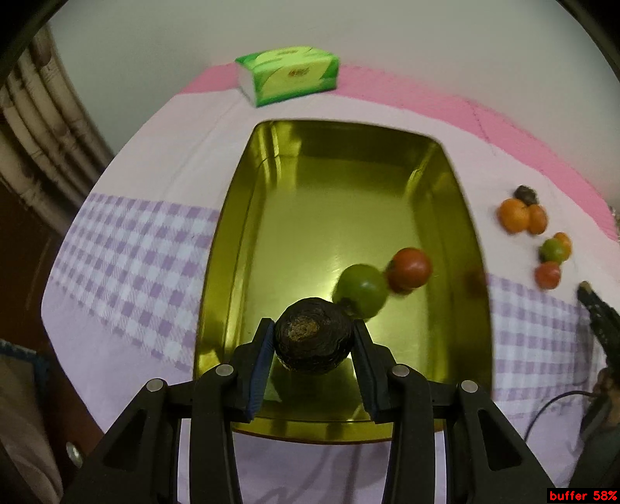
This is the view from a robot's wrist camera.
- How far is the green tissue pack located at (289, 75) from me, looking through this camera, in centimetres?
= 24.9
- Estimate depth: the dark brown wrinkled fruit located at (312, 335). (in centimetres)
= 10.8
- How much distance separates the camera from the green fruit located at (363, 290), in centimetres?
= 14.2
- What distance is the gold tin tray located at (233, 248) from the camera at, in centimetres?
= 16.7
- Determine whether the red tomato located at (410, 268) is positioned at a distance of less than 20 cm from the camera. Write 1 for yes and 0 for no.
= 1
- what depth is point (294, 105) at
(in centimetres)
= 27.8
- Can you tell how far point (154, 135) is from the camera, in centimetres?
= 26.4
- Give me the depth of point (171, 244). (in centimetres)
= 18.8
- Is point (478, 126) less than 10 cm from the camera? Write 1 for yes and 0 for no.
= 0
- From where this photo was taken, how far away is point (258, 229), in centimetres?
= 19.3
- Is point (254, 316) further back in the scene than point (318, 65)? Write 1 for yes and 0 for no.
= 0
